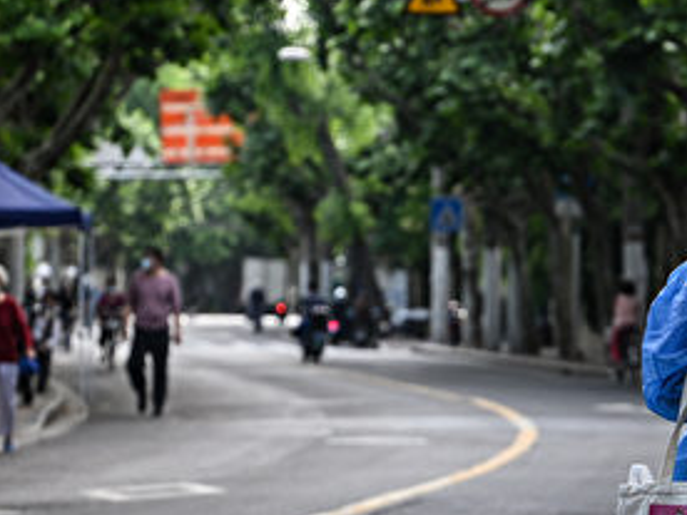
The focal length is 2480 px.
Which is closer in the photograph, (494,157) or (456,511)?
(456,511)

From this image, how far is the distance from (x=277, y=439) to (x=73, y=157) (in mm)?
18237

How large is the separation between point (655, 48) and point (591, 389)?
5.27 meters

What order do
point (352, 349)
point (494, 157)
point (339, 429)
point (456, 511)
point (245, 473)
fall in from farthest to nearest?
point (352, 349) > point (494, 157) > point (339, 429) > point (245, 473) > point (456, 511)

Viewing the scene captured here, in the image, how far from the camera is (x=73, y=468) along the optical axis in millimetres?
19979

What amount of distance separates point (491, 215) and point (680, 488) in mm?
50972

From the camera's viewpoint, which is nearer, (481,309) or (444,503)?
(444,503)

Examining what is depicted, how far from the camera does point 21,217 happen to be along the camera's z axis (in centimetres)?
3070

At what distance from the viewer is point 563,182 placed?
47508 millimetres

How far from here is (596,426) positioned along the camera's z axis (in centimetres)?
2544

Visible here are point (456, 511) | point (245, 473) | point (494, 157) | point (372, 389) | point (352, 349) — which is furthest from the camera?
point (352, 349)

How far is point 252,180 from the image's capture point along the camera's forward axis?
76414 mm

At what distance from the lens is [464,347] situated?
6352cm

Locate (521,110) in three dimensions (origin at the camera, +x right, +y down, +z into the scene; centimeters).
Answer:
(310, -256, 4315)

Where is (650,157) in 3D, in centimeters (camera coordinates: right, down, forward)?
(524, -170, 4213)

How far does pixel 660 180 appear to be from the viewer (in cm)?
4196

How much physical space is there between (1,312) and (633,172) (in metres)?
21.7

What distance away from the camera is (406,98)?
46.7m

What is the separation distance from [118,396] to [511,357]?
19.8m

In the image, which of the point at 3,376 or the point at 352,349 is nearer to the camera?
the point at 3,376

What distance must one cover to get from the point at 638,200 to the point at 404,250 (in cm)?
3378

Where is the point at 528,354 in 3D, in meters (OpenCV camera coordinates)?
(4.17, 2.18, 55.60)

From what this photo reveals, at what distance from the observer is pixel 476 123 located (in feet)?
141
